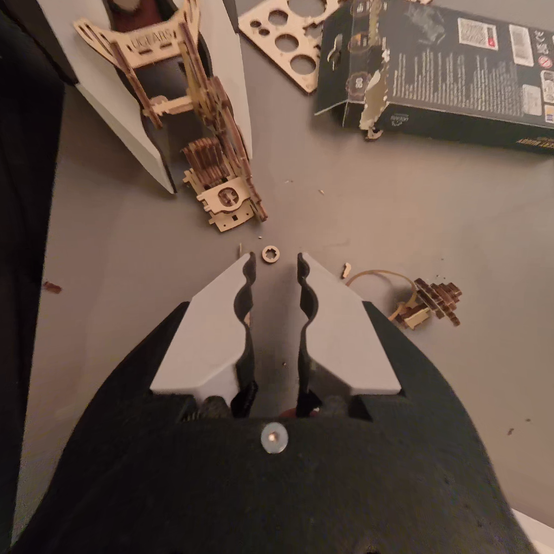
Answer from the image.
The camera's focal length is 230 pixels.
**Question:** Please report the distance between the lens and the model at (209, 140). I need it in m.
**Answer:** 0.134m

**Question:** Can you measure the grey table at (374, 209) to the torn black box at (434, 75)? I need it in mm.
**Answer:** 102mm

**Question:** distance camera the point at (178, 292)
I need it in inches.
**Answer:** 6.1in

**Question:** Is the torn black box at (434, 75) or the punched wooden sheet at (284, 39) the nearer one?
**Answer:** the torn black box

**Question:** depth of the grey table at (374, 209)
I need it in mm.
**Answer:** 174mm

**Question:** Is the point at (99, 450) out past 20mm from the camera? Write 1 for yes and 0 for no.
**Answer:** 1

